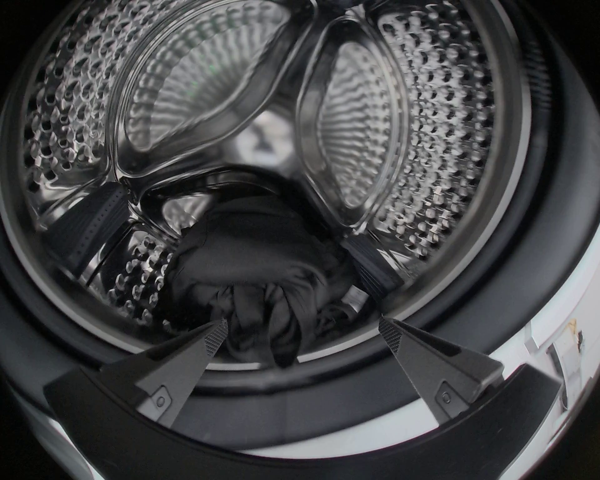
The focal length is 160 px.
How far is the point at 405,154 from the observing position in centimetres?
24.6

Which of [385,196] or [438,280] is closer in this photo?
[438,280]

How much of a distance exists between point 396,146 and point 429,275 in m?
0.250

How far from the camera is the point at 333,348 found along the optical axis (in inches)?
5.02

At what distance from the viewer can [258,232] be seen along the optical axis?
0.469 ft

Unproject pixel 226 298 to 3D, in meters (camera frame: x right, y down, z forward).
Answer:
(-0.059, 0.048, 0.119)

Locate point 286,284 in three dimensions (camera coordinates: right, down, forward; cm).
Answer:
(-1.0, 3.5, 12.2)

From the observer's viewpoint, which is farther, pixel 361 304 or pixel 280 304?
pixel 361 304

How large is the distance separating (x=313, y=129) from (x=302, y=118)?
2.3 centimetres

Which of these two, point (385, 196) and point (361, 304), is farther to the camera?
point (385, 196)

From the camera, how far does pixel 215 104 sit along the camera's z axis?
147mm

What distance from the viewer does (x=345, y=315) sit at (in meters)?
0.149

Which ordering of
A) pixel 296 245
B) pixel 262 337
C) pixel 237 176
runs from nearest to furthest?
pixel 262 337, pixel 296 245, pixel 237 176

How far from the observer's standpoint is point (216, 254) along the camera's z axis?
0.414ft

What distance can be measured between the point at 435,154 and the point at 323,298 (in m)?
0.278

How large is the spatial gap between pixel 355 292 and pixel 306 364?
0.295ft

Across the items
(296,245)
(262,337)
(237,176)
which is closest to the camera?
(262,337)

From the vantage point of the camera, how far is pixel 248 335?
0.102 m

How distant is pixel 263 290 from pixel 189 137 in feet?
0.693

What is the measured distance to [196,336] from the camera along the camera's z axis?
0.213ft

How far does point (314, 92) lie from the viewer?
0.164m

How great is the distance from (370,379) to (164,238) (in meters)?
0.360

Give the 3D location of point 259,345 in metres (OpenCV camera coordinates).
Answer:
(-0.027, 0.072, 0.096)
